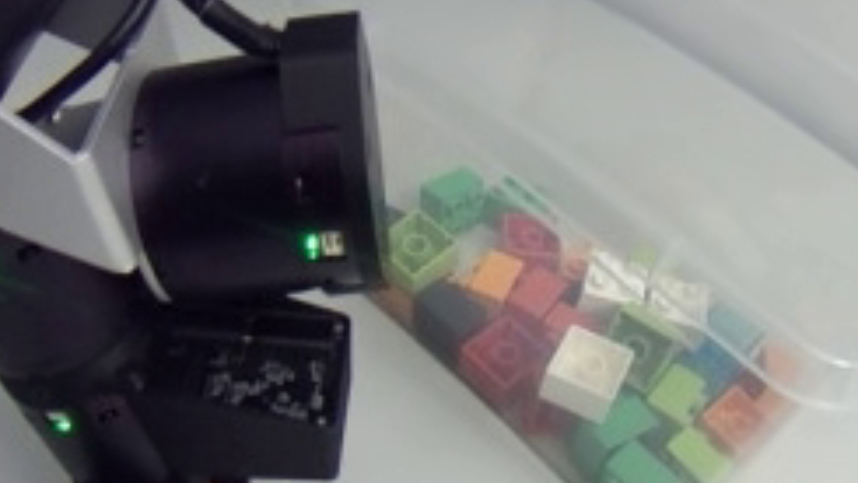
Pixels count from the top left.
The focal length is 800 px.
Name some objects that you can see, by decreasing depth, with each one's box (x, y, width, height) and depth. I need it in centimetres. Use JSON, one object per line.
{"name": "colored toy block", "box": [413, 284, 77, 80], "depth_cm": 37.6}
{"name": "colored toy block", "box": [385, 214, 74, 80], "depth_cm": 36.0}
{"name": "colored toy block", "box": [459, 318, 91, 95], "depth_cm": 35.4}
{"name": "colored toy block", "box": [420, 168, 67, 66], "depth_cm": 31.6}
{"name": "colored toy block", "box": [539, 329, 95, 91], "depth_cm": 30.7}
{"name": "colored toy block", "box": [504, 262, 63, 70], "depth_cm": 30.7}
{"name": "colored toy block", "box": [567, 396, 95, 84], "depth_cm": 30.6}
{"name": "colored toy block", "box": [497, 210, 63, 63], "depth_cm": 29.4}
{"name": "colored toy block", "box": [648, 364, 63, 63], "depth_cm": 27.6}
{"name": "colored toy block", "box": [700, 385, 70, 70], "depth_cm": 27.4}
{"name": "colored toy block", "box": [581, 248, 67, 64], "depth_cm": 27.2}
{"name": "colored toy block", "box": [648, 273, 63, 56], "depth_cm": 22.8}

